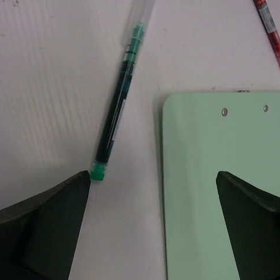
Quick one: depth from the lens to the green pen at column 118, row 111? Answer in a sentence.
The range from the camera to the green pen at column 118, row 111 is 159 millimeters.
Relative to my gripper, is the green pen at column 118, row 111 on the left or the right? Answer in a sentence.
Horizontally, the green pen at column 118, row 111 is offset from the gripper to the left.
